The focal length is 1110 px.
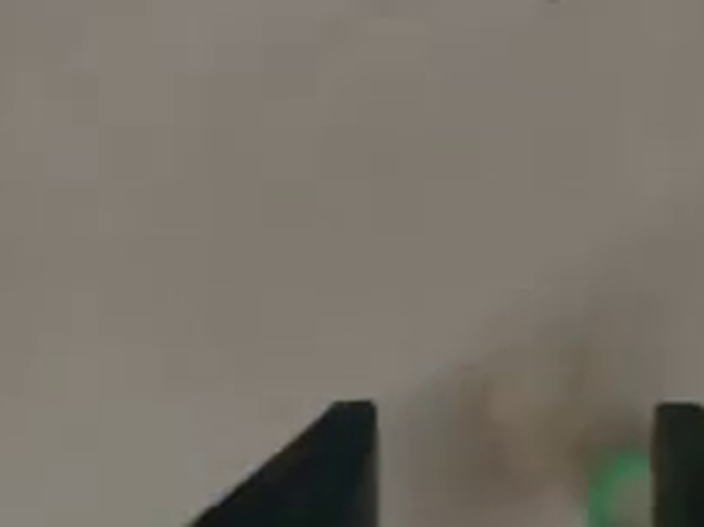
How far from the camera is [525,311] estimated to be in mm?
158

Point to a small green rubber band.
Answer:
[600, 518]

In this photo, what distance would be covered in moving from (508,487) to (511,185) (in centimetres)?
4.6

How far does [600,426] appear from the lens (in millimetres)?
162

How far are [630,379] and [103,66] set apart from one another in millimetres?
88

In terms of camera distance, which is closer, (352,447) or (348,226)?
(352,447)

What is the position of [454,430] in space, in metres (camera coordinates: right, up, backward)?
(0.015, -0.025, -0.164)

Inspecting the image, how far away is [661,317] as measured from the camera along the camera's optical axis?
157mm

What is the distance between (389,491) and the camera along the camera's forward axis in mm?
168

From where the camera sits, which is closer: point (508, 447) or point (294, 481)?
point (294, 481)

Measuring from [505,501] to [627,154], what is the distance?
2.18 inches

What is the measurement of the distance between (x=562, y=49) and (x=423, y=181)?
2.6 centimetres

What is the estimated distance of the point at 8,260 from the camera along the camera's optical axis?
0.164 meters

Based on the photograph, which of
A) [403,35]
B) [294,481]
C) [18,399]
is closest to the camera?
[294,481]

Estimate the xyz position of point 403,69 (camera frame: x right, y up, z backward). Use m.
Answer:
(0.007, 0.027, -0.151)

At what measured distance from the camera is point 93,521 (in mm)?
175

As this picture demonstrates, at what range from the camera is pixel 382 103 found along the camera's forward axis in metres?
0.153

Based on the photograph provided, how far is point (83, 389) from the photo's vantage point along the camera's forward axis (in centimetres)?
16.8
